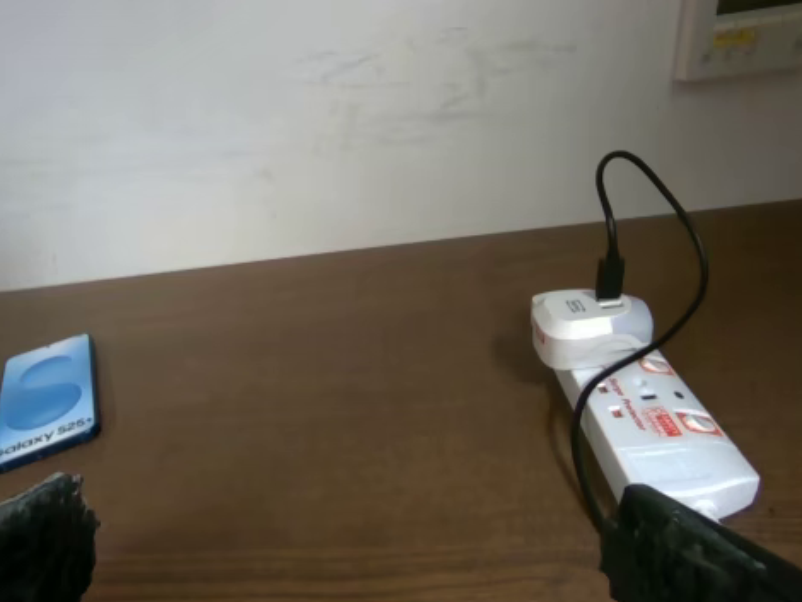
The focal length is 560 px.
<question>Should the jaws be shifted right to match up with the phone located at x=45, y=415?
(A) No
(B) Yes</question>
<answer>(A)</answer>
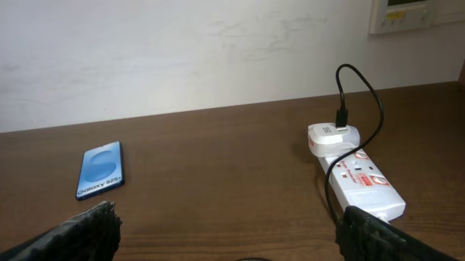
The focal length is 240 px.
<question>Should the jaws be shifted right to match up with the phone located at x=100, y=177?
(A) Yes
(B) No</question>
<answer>(B)</answer>
